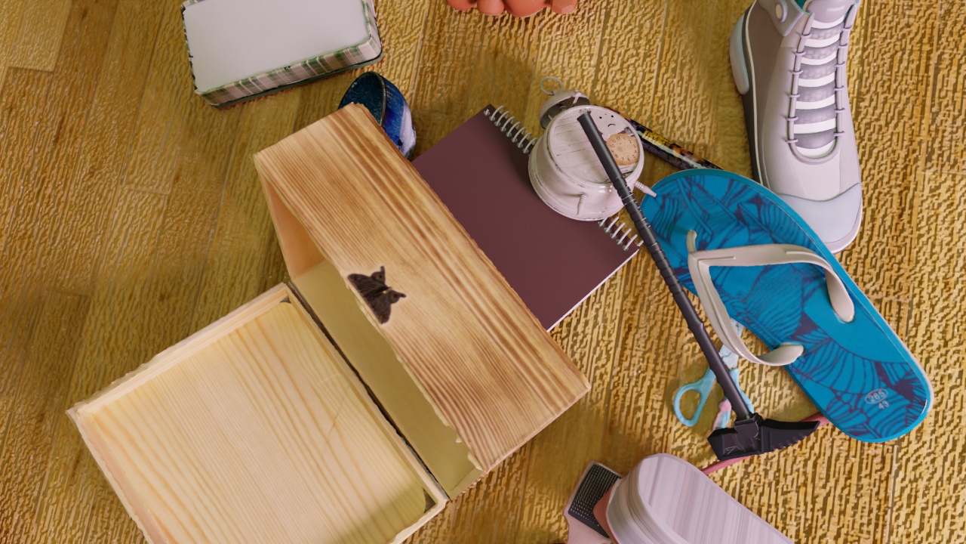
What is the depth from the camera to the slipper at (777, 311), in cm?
59.0
